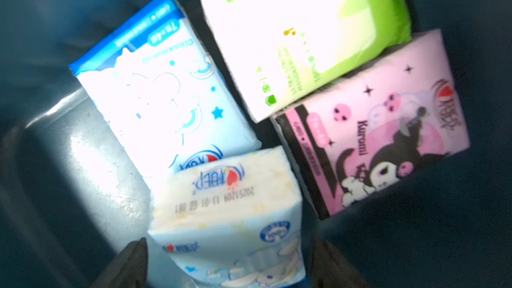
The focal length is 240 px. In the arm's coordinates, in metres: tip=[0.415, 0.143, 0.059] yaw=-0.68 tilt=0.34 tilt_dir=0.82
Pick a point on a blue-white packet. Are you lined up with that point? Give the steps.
Blue-white packet: at (227, 220)
Where the gripper would land: (227, 249)
Gap right in the picture ≈ -0.001 m
Gap up in the picture ≈ 0.019 m
Picture right, in the arm's axes = (cos(yaw), sin(yaw)) = (cos(-0.68), sin(-0.68)) = (0.778, -0.629)
Picture up, in the arm's axes = (-sin(yaw), cos(yaw)) = (0.629, 0.778)
Move = gap right × picture right + gap up × picture up = -0.001 × (0.778, -0.629) + 0.019 × (0.629, 0.778) = (0.011, 0.015) m
Goal = tip + move = (0.415, 0.143) + (0.011, 0.015) = (0.426, 0.158) m
Distance to move = √(0.011² + 0.015²) = 0.019 m
Lined up (within 0.02 m)? 0.019 < 0.02, so yes
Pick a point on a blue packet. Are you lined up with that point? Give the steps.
Blue packet: at (161, 94)
Where the gripper would land: (227, 249)
Gap right in the picture ≈ -0.028 m
Gap up in the picture ≈ 0.057 m
Picture right, in the arm's axes = (cos(yaw), sin(yaw)) = (cos(-0.68), sin(-0.68)) = (0.778, -0.629)
Picture up, in the arm's axes = (-sin(yaw), cos(yaw)) = (0.629, 0.778)
Move = gap right × picture right + gap up × picture up = -0.028 × (0.778, -0.629) + 0.057 × (0.629, 0.778) = (0.014, 0.062) m
Goal = tip + move = (0.415, 0.143) + (0.014, 0.062) = (0.429, 0.205) m
Distance to move = √(0.014² + 0.062²) = 0.064 m
Lined up (within 0.02 m)? 0.064 ≥ 0.02, so no
